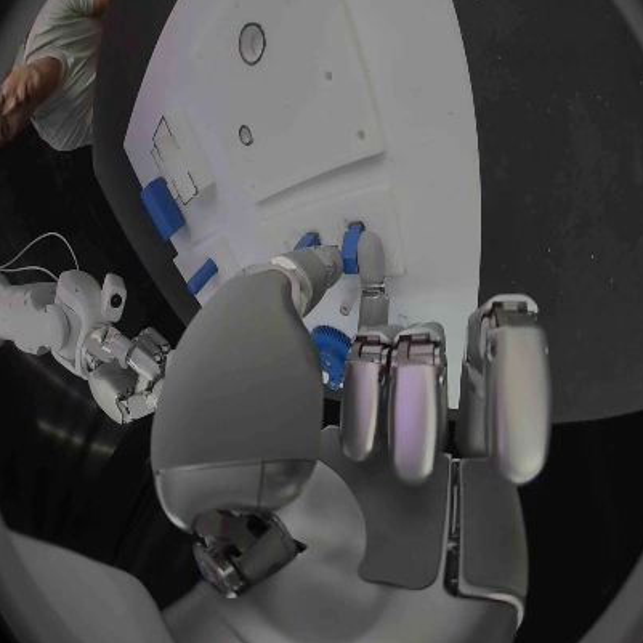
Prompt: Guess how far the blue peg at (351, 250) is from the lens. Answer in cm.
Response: The depth of the blue peg at (351, 250) is 12.7 centimetres.

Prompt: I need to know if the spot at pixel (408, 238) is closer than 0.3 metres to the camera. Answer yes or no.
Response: yes

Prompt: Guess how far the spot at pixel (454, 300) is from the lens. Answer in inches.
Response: The depth of the spot at pixel (454, 300) is 5.4 inches.

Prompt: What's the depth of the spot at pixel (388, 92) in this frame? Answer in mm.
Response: The camera is separated from the spot at pixel (388, 92) by 82 millimetres.

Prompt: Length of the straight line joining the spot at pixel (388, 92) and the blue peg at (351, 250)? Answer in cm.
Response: As the crow flies, the spot at pixel (388, 92) to the blue peg at (351, 250) is 7.5 centimetres.

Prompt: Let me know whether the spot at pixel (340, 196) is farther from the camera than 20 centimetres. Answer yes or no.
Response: no

